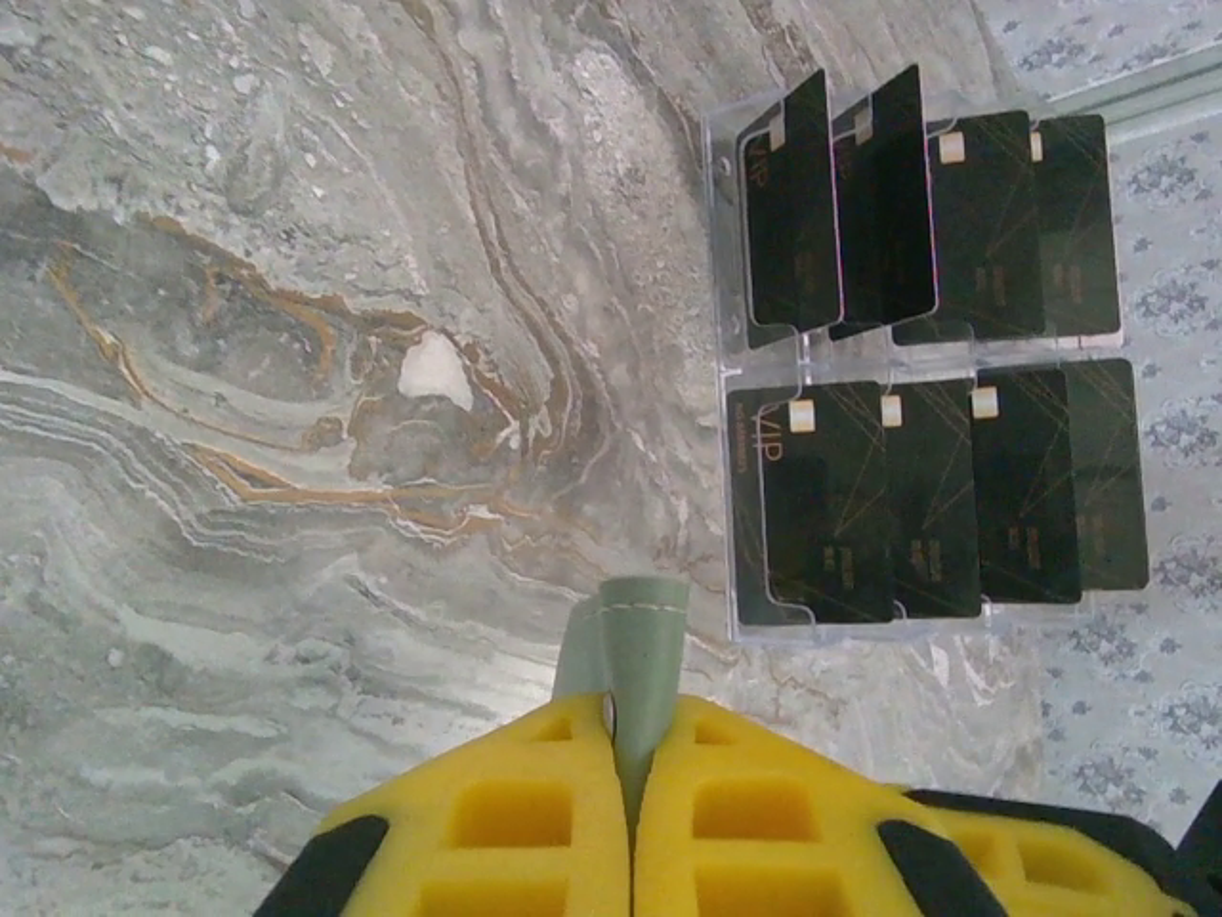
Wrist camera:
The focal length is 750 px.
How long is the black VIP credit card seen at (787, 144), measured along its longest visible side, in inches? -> About 3.2 inches.
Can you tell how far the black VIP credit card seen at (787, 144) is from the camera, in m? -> About 0.261 meters.
